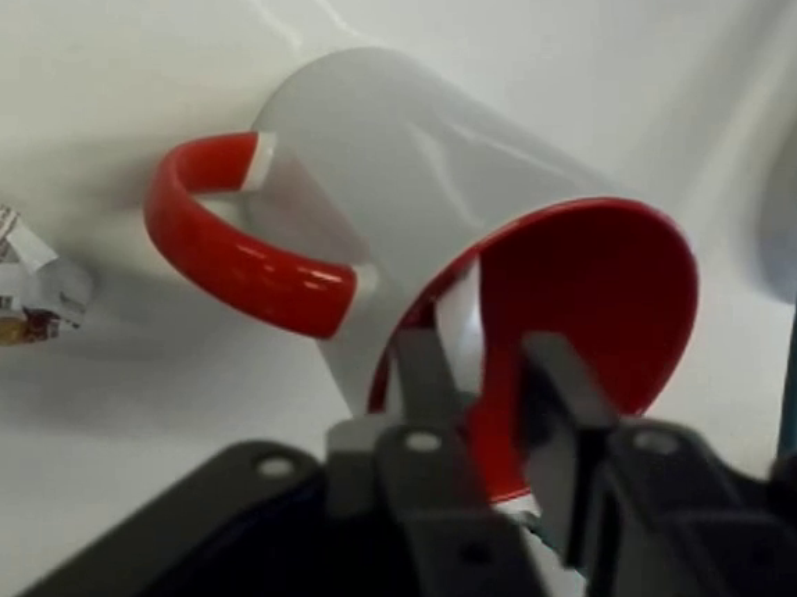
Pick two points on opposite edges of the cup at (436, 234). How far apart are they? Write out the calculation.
Physical size ≈ 8.0 cm
Edge pixels: (340, 388), (508, 121)
Apparent size = √((508 − 340)² + (388 − 121)²) = 315 px
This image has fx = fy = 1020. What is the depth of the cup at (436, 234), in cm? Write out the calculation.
Depth = focal length × physical size / apparent size = 1020 × 8.0 / 315 = 25.9 cm
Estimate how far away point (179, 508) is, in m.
0.11
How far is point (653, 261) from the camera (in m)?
0.25
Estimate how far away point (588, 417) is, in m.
0.14
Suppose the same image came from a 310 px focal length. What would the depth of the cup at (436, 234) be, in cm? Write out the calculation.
Depth = focal length × physical size / apparent size = 310 × 8.0 / 315 = 7.9 cm
